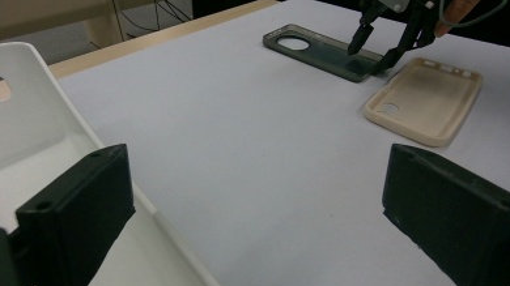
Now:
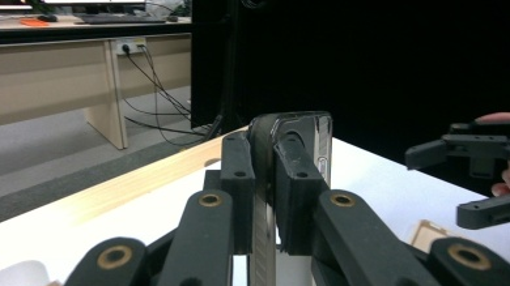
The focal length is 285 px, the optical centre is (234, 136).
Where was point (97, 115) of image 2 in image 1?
[97, 29]
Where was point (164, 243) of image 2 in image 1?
on the gripper
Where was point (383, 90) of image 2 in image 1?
out of view
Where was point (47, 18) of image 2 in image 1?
out of view
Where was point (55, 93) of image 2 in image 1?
[50, 3]
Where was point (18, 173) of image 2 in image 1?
hidden
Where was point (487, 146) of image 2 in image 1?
moved
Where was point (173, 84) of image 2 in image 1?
out of view
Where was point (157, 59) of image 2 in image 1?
out of view
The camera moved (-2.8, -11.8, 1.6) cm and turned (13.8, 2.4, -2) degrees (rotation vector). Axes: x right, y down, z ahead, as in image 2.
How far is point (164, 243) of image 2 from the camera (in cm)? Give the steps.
Same point in image 1: it moves with the camera, so can't triangulate
Depth by eye ≈ 6.7 cm
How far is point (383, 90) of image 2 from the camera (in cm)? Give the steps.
Same point in image 1: out of view, so can't triangulate
Depth by eye ≈ 106.8 cm
